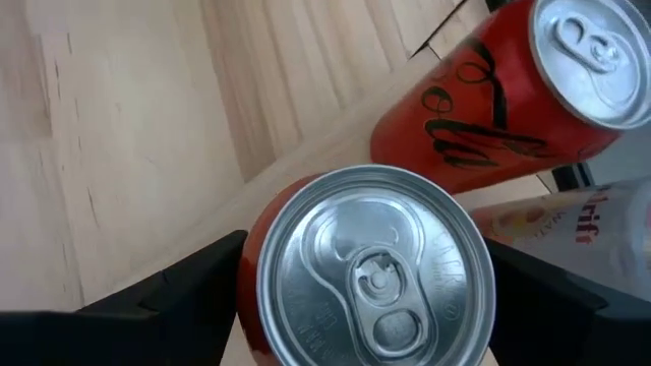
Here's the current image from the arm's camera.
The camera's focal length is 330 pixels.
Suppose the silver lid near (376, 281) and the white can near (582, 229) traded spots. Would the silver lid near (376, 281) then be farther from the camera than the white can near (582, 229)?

yes

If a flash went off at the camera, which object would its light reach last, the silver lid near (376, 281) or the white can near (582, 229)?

the white can

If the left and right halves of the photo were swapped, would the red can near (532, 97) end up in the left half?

yes

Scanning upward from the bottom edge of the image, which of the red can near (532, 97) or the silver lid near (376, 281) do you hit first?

the silver lid

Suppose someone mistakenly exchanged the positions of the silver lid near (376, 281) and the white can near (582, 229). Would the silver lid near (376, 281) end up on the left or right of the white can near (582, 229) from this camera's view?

right

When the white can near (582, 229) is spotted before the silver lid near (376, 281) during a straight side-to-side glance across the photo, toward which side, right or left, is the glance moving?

left

